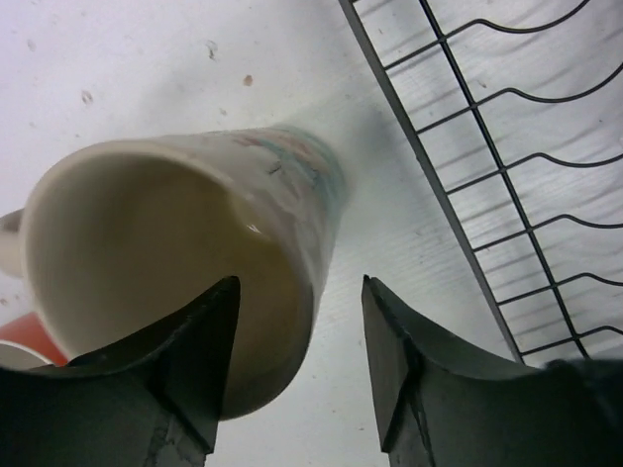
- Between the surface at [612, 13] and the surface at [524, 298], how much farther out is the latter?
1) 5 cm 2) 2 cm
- 1) 5 cm
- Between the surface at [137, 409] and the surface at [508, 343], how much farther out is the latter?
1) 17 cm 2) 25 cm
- 1) 17 cm
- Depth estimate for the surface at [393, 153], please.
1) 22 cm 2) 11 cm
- 1) 22 cm
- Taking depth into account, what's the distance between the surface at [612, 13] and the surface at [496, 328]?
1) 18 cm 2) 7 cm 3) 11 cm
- 1) 18 cm
